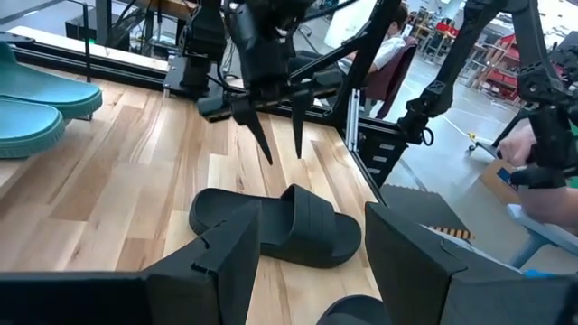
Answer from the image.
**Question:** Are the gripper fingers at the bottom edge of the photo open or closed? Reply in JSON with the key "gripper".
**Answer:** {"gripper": "open"}

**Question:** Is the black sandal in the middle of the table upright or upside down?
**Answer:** It is upright, with its sole resting on the table.

**Question:** Which is closer to the camera if you compare the spot at pixel (233, 127) and the spot at pixel (336, 136)?
**Answer:** spot at pixel (233, 127)

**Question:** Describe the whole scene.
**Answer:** A wooden tabletop holds some slide sandals, with black robot arms and grippers reaching over it. Behind the table is a large, bright workspace with people, chairs and other furniture in the background.

**Question:** Is the black slides near (281, 227) or is the spot at pixel (392, 52) the farther one from the camera?
**Answer:** spot at pixel (392, 52)

**Question:** Is the spot at pixel (387, 54) at less than 90 cm from the camera? Yes or no?
**Answer:** No

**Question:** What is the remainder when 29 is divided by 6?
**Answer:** The remainder is 5.

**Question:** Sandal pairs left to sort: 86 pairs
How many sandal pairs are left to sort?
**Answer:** 86 pairs

